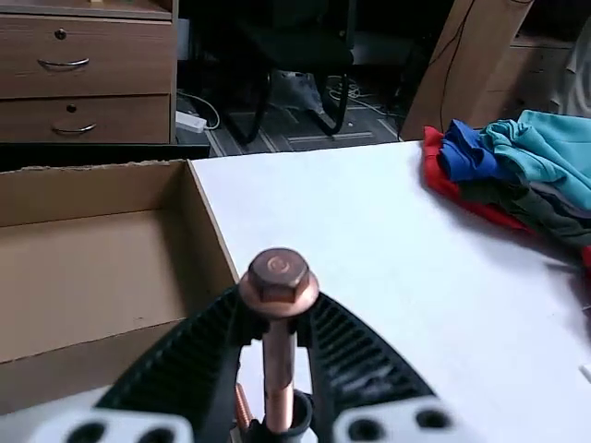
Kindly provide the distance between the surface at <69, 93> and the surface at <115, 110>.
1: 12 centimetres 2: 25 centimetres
1

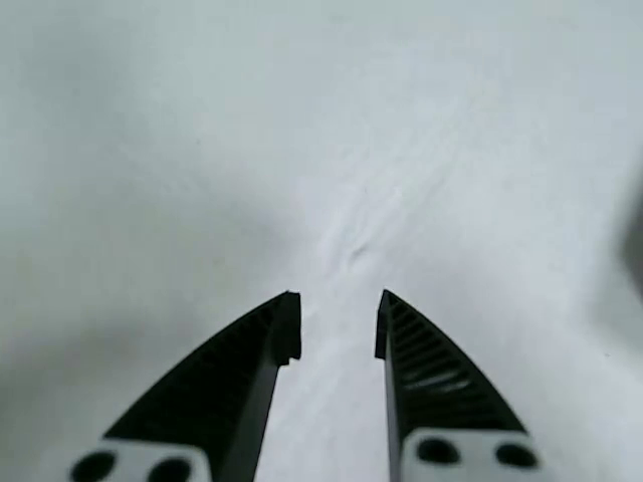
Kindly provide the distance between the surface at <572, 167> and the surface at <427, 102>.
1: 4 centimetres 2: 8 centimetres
2

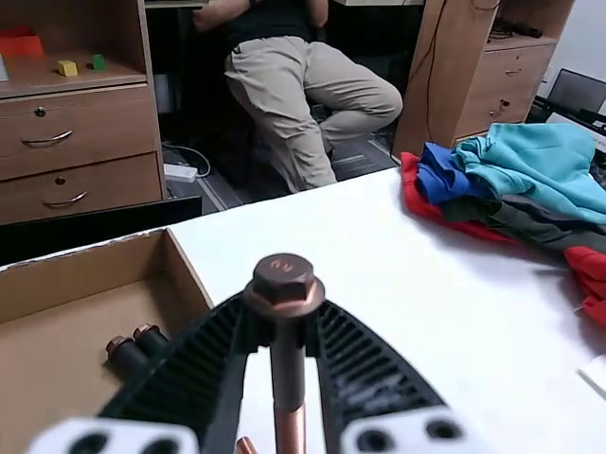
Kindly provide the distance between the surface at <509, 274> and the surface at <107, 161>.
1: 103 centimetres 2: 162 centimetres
1

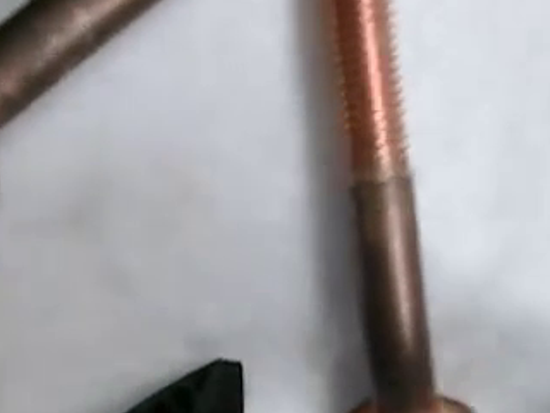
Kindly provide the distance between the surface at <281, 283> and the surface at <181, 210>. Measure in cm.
2 centimetres.

